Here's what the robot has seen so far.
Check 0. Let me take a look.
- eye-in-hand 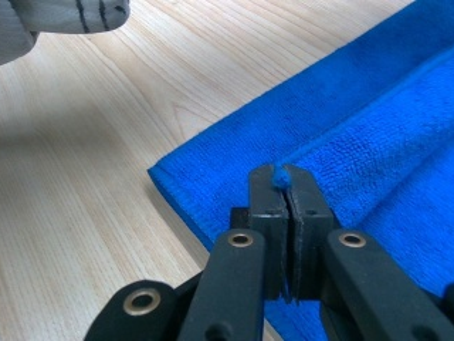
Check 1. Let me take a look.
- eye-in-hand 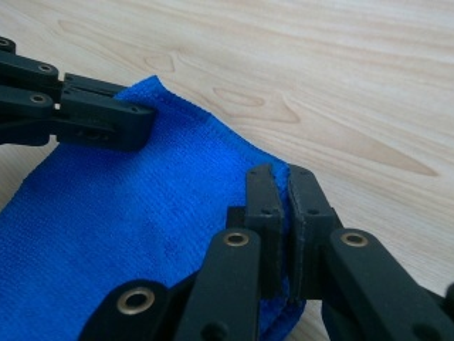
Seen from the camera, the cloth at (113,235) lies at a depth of 14 cm.
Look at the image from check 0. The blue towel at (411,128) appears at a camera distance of 13 cm.
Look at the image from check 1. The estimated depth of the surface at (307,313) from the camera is 12 cm.
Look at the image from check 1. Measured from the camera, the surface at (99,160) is 16 cm away.
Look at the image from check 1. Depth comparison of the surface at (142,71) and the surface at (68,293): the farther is the surface at (142,71).
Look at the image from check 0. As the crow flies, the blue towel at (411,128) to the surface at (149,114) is 15 cm.
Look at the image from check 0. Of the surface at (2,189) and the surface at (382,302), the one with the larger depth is the surface at (2,189).
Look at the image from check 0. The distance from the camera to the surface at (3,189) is 18 cm.
